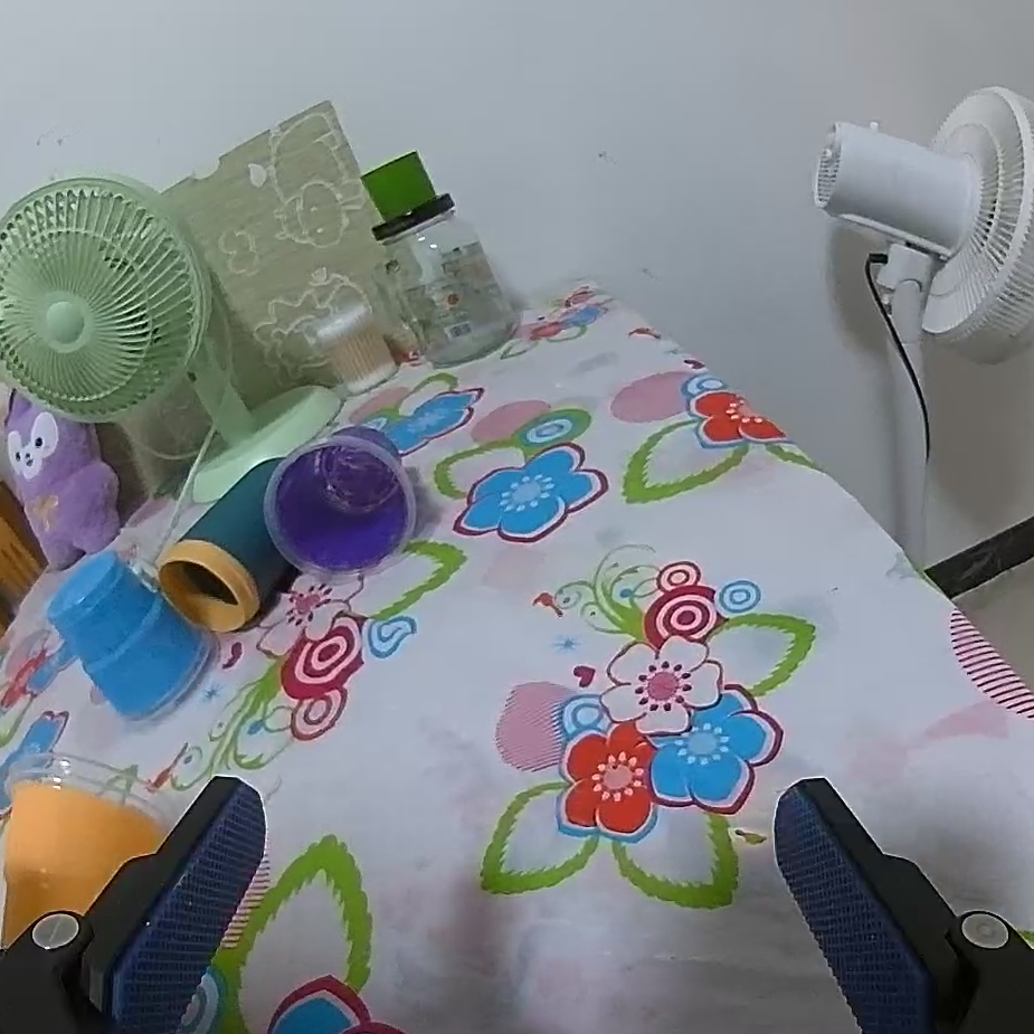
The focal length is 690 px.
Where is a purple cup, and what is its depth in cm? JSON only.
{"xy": [340, 505], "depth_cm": 36.8}
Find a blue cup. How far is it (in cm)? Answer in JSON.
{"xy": [129, 636], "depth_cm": 31.5}
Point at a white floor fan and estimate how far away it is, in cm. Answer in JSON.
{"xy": [979, 212], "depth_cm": 44.5}
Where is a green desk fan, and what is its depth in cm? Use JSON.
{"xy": [91, 283], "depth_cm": 41.0}
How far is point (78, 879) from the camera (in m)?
0.19
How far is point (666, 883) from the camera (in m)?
0.17
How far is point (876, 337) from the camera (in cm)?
73.6
